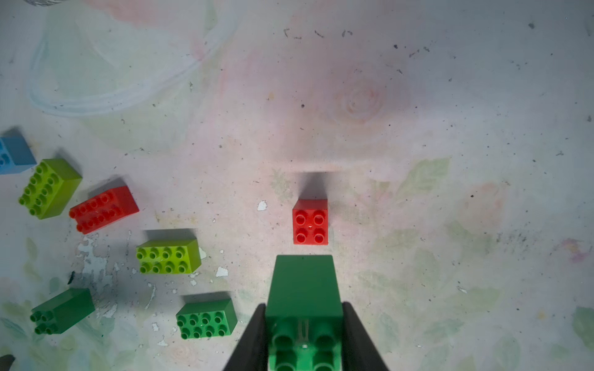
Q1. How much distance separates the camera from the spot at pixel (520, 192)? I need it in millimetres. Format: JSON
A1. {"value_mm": 199}

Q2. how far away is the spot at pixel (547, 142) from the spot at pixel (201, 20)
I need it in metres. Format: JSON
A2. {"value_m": 0.346}

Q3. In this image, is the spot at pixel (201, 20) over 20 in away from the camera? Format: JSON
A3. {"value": false}

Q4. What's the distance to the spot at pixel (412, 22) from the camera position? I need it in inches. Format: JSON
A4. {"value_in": 7.4}

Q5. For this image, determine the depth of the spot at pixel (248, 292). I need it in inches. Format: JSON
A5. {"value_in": 10.1}

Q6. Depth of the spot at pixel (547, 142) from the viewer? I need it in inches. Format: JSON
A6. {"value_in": 7.4}

